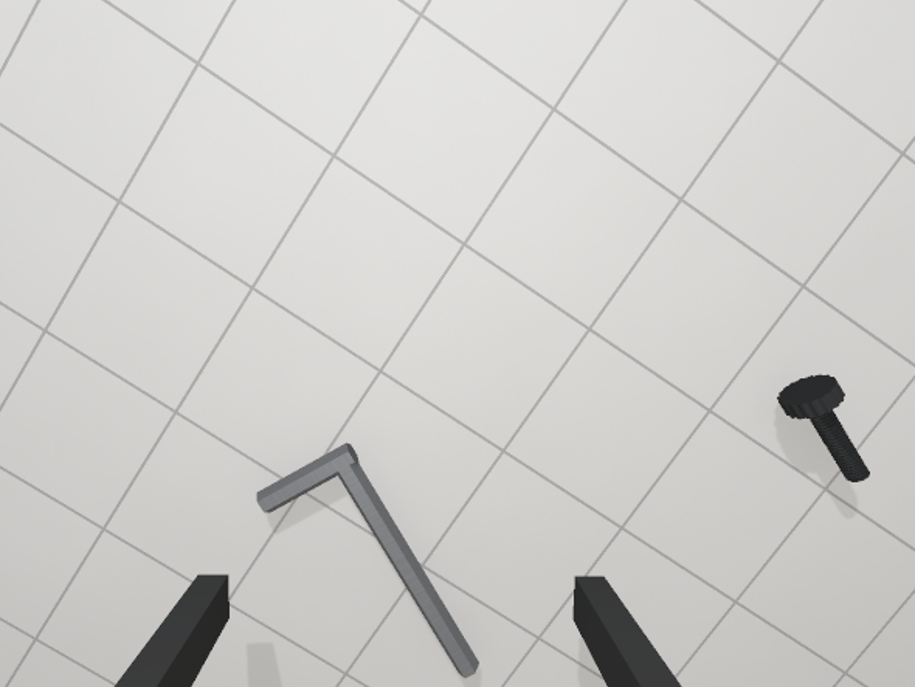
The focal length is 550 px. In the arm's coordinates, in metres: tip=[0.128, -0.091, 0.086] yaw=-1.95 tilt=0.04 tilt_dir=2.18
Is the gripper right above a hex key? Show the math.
Hex key: at (383, 534)
Where the gripper would land: (404, 569)
Error right in the image ≈ -0.006 m
Error up in the image ≈ 0.010 m
Image right, in the arm's axes = (cos(yaw), sin(yaw)) = (cos(-1.95), sin(-1.95)) = (-0.370, -0.929)
Image up, in the arm's axes = (-sin(yaw), cos(yaw)) = (0.929, -0.370)
Move = error right * image right + error up * image up = -0.006 * (-0.370, -0.929) + 0.010 * (0.929, -0.370) = (0.012, 0.002) m
Target = tip + move = (0.128, -0.091) + (0.012, 0.002) = (0.140, -0.089) m
Distance to move = sqrt(0.012^2 + 0.002^2) = 0.012 m
Lined up (within 0.02 m)? 0.012 < 0.02, so yes
